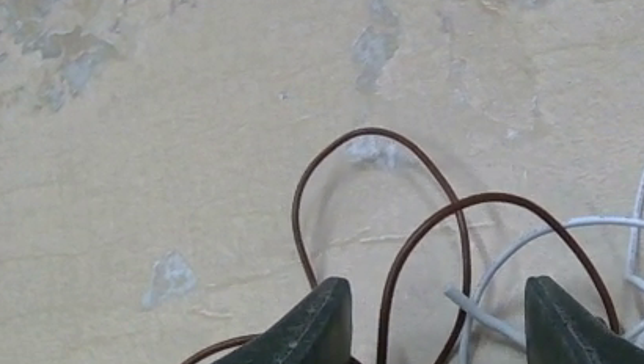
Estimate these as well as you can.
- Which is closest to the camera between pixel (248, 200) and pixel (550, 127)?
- Between pixel (248, 200) and pixel (550, 127), the one closer to the camera is pixel (550, 127).
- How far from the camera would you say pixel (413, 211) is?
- The estimated depth of pixel (413, 211) from the camera is 17.9 cm.
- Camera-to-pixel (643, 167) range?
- Pixel (643, 167) appears at a camera distance of 15.6 cm.
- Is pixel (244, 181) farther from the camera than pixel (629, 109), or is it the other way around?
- Checking pixel (244, 181) against pixel (629, 109), the farther from the camera turns out to be pixel (244, 181).
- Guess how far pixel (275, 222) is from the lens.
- The scene depth at pixel (275, 222) is 19.8 cm.
